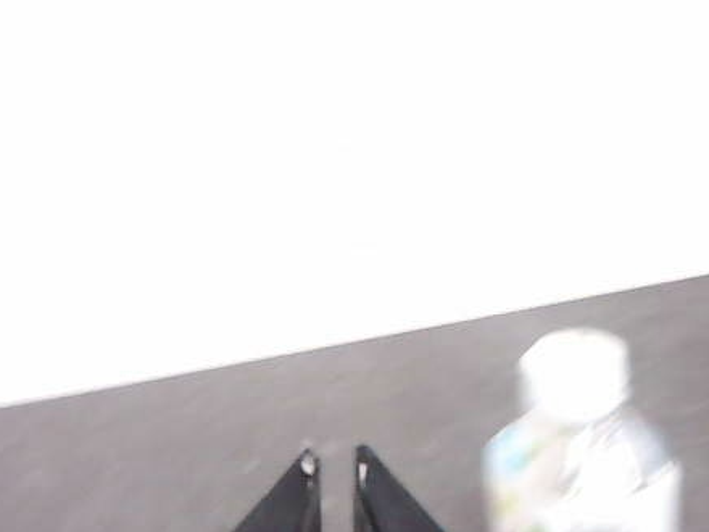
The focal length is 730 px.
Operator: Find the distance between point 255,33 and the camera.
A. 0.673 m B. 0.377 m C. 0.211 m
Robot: A
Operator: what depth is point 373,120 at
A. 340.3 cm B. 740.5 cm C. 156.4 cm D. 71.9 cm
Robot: D
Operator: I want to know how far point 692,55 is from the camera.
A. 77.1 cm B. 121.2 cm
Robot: A
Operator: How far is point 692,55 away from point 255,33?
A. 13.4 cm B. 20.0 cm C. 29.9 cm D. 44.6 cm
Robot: D
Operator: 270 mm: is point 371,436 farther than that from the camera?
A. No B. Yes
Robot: B
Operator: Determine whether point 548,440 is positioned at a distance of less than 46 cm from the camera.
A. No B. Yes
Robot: B
